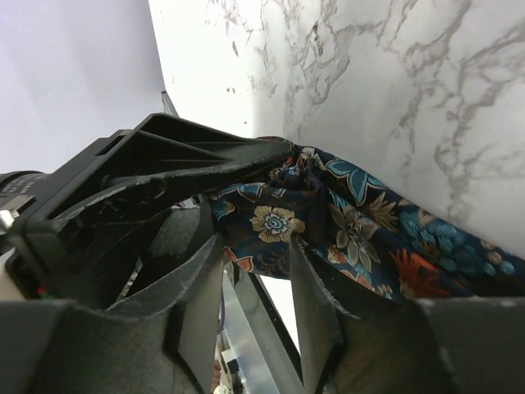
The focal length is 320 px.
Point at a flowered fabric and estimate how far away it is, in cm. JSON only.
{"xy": [390, 246], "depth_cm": 11.1}
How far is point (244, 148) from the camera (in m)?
0.171
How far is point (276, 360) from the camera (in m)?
0.379
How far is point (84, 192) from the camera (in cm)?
12.1
